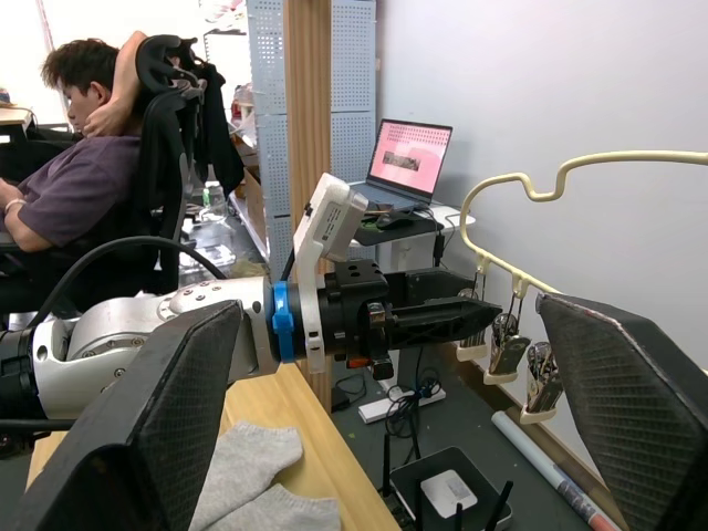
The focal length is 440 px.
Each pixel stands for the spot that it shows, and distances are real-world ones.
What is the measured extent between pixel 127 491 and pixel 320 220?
188mm

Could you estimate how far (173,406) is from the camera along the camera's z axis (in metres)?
0.069

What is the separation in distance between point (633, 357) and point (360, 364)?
0.678 feet

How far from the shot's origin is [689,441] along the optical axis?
6.0cm

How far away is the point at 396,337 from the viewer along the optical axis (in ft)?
0.842

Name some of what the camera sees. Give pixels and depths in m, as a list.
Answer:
- laptop (409, 160): 1.478 m
- seated person (65, 165): 1.130 m

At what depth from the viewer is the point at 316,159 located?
47.5 centimetres

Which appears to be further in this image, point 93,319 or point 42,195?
point 42,195

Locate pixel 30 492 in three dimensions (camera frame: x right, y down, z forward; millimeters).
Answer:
(-40, 29, 53)

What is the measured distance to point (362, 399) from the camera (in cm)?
141.1

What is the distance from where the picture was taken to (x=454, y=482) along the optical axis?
1089 millimetres

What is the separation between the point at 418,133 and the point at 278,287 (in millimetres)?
1298

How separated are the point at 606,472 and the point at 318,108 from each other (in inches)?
17.42

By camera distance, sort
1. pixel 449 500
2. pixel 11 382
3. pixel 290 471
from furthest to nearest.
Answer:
1. pixel 449 500
2. pixel 290 471
3. pixel 11 382

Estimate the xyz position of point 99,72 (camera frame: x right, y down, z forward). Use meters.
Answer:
(-0.700, -0.523, 1.171)

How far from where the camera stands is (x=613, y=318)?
79mm

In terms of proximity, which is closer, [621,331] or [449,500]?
[621,331]

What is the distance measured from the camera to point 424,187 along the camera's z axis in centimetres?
140.2
